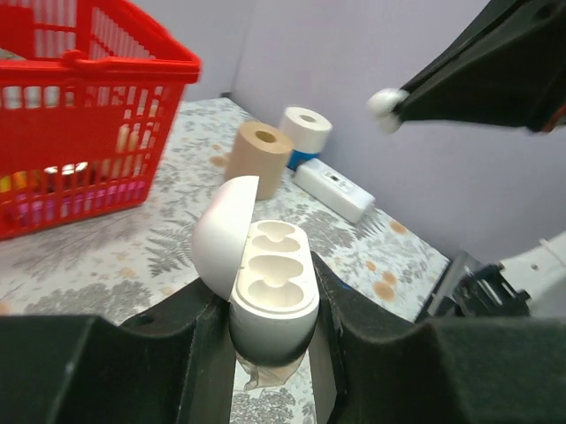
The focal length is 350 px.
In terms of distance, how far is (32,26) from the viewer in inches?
20.23

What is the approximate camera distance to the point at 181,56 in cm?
42.6

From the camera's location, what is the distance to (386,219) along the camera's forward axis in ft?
2.524

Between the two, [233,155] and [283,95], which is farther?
[283,95]

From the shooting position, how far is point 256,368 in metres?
0.099

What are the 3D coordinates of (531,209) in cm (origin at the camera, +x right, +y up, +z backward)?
(49.1, 1.1, -66.1)

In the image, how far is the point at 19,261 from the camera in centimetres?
40.6

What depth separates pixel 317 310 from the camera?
9.1 centimetres

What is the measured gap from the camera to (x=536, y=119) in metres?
0.205

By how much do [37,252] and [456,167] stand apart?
744 millimetres

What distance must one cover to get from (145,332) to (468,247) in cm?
82.4

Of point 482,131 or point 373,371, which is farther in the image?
point 482,131

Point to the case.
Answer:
(272,287)

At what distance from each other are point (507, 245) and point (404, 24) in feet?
1.622

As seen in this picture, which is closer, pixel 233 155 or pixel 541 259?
pixel 541 259

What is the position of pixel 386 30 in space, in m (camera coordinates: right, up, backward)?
(0.229, 0.381, -0.709)

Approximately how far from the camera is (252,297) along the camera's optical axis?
0.293ft

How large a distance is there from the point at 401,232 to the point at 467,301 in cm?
28.7
